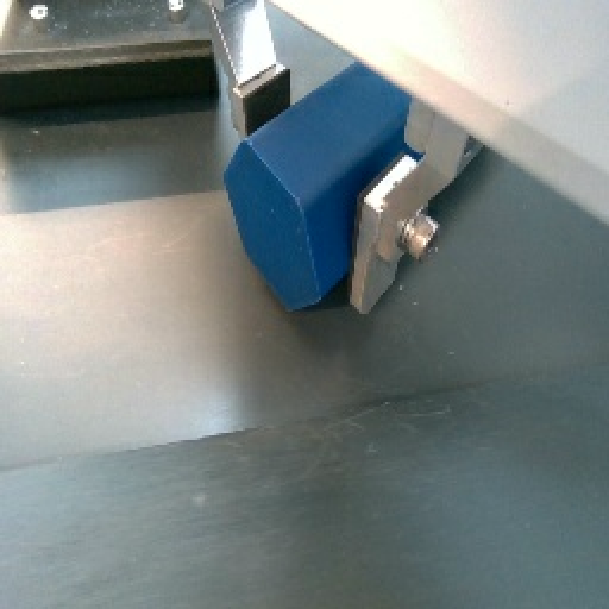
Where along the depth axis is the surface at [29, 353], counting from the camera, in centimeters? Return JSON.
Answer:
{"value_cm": 14.1}
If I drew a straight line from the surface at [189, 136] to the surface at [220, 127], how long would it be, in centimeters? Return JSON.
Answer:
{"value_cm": 1.6}
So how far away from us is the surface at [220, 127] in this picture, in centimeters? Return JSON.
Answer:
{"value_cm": 19.2}
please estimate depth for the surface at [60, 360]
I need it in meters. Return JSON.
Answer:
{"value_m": 0.140}
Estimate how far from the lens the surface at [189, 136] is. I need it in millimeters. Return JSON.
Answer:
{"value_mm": 189}
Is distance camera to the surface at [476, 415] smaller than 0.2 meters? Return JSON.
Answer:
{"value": true}
